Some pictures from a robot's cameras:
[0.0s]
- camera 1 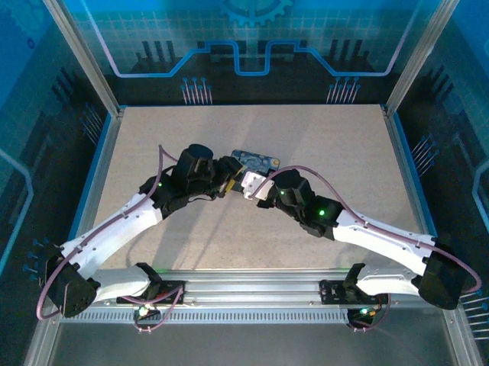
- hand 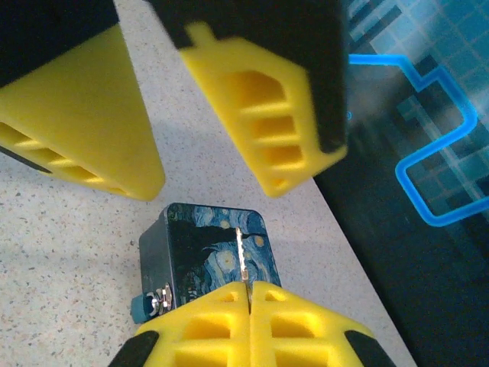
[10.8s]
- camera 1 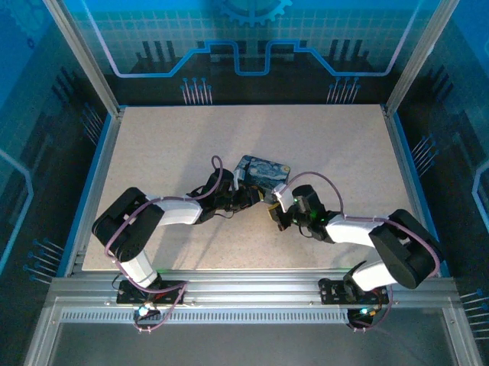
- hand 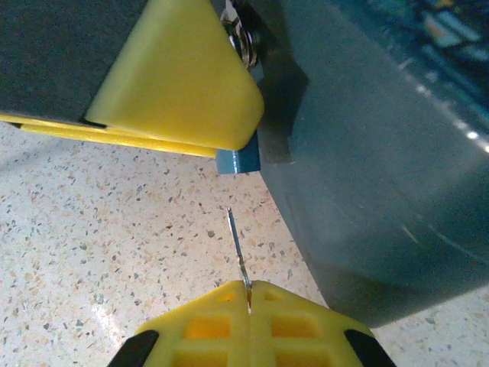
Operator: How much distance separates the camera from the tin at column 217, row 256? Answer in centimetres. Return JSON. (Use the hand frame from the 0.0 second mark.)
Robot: {"answer_cm": 29.7}
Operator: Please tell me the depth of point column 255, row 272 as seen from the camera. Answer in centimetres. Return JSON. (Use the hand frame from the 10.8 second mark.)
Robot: {"answer_cm": 13.5}
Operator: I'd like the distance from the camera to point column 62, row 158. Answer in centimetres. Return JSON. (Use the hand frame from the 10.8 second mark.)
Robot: {"answer_cm": 18.8}
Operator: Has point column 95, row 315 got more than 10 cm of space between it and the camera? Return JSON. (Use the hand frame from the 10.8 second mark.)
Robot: {"answer": true}
